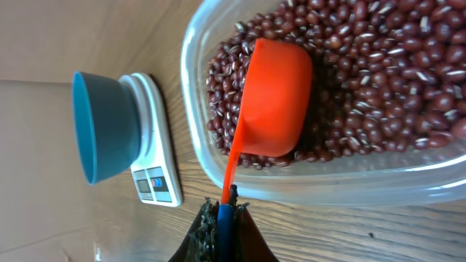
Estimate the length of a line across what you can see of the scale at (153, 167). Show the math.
Physical size: about 21.0 cm
Opposite edges: (134, 73), (160, 204)
Size in the image = sqrt((160 - 134)^2 + (204 - 73)^2) = 134 px
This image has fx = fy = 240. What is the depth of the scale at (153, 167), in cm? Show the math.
Distance = focal length * physical size / size in the image = 240 * 21.0 / 134 = 37.6 cm
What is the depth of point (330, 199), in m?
0.09
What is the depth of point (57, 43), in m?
0.66
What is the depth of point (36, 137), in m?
0.92
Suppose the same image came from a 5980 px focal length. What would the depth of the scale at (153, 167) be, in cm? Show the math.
Distance = focal length * physical size / size in the image = 5980 * 21.0 / 134 = 937.2 cm
